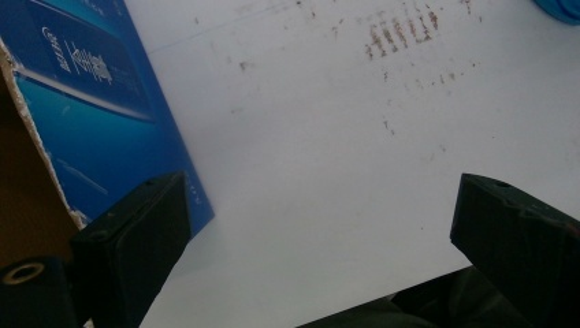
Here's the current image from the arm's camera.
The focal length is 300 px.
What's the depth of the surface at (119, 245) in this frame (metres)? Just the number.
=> 0.060
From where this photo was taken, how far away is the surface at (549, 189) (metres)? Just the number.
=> 0.288
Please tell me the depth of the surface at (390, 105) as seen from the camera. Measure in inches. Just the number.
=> 11.0
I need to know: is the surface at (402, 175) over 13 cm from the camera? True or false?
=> True
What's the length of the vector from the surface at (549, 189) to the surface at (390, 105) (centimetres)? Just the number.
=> 17.8
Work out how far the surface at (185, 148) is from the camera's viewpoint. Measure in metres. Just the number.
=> 0.277
